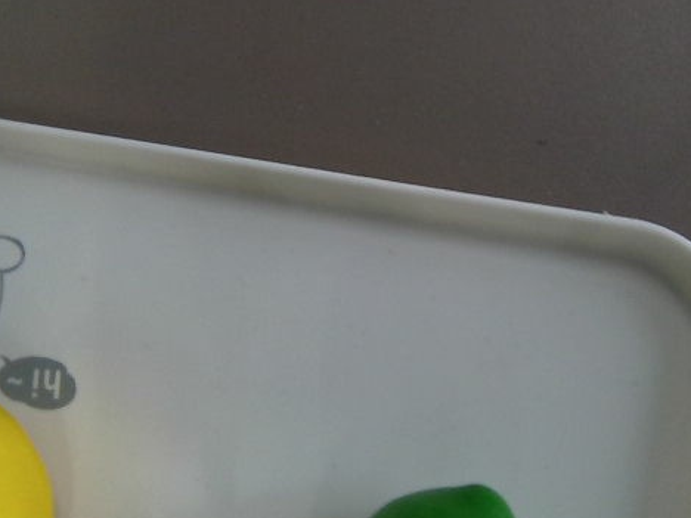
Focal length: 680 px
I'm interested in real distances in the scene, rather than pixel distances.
The Euclidean distance from point (99, 21) to point (124, 353) measures 4in.
From the viewpoint of this photo, point (650, 220) is 8in away.
Point (600, 225) is at a depth of 7in.
The 3D distance between point (349, 461) and point (637, 472) comes to 3in.
Point (637, 472) has a depth from the camera of 7in.
Going straight from point (650, 220) to point (340, 136) covers 4in.
